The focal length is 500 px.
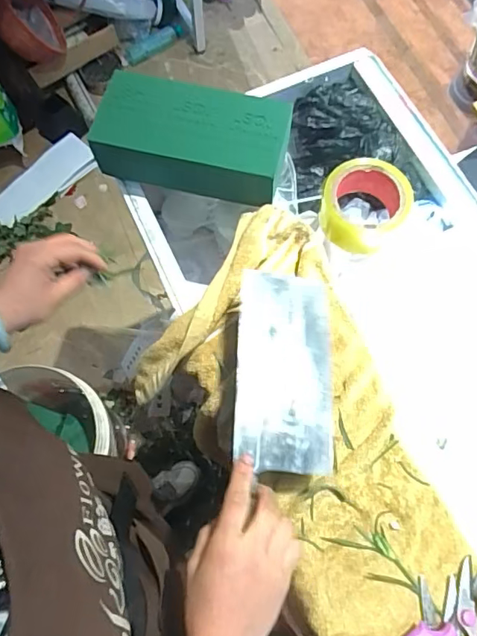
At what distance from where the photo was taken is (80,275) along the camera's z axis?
0.519m

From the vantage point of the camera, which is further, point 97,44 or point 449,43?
point 449,43

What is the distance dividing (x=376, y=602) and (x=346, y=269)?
36.8 cm

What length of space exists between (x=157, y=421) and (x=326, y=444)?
865 millimetres

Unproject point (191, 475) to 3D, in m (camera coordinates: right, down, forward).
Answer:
(-0.113, 0.382, 1.208)

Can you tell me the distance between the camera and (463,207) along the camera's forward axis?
634 millimetres

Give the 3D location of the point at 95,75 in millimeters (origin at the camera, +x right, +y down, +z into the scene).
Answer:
(-494, -835, 1716)

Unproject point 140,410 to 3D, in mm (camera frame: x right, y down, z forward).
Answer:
(-253, 240, 1289)

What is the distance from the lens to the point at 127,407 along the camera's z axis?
1.301m

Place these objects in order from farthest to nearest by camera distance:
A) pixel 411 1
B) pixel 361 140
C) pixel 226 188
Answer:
pixel 411 1 > pixel 361 140 > pixel 226 188

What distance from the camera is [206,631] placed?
14.27 inches

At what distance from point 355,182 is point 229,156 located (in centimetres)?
16.3

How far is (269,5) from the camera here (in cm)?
179.6

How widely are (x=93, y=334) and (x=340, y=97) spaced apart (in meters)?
0.942

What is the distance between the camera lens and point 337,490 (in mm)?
515

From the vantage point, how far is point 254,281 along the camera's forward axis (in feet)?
1.729

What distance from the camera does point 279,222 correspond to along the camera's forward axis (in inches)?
23.53

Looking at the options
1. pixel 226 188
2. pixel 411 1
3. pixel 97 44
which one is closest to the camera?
pixel 226 188

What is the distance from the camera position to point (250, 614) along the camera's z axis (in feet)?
1.231

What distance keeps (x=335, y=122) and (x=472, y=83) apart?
5.055 ft

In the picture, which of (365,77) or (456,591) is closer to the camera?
(456,591)

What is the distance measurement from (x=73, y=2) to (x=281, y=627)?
1887mm

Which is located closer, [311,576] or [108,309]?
[311,576]
